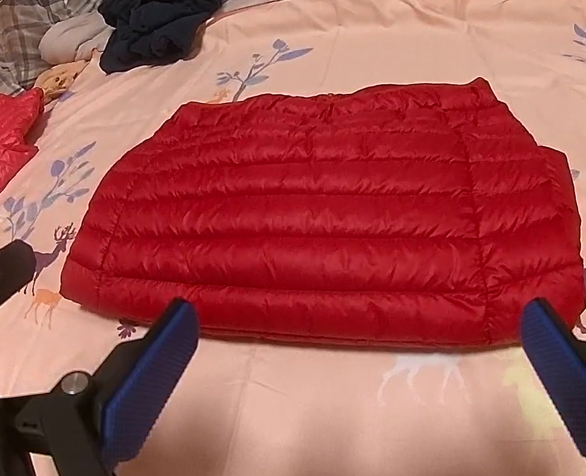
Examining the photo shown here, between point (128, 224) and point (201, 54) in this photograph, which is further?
point (201, 54)

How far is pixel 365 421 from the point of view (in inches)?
9.25

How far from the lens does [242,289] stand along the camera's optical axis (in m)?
0.267

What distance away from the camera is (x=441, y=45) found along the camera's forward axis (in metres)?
0.548

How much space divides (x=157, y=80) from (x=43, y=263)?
0.442 meters

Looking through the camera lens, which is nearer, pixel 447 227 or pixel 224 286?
pixel 447 227

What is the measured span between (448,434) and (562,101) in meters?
0.423

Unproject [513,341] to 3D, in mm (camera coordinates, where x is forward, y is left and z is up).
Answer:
(225, -141, -72)

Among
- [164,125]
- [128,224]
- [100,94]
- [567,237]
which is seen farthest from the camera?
[100,94]

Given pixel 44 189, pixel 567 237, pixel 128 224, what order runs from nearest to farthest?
pixel 567 237, pixel 128 224, pixel 44 189

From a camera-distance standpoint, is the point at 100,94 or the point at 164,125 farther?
the point at 100,94

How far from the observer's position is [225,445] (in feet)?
0.797

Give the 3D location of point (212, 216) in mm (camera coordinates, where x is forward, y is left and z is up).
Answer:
(288, 60, 15)

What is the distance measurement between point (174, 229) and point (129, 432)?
234mm

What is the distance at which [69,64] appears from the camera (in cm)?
84.6

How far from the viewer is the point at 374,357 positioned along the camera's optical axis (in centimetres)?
26.4

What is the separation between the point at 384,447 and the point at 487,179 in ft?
0.663

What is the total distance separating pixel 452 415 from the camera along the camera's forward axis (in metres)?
0.221

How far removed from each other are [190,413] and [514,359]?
23.1 centimetres

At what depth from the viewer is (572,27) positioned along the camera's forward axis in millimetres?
513

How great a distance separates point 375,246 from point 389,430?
121mm

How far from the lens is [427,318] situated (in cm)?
23.0

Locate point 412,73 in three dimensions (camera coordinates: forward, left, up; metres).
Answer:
(0.512, -0.167, 0.235)
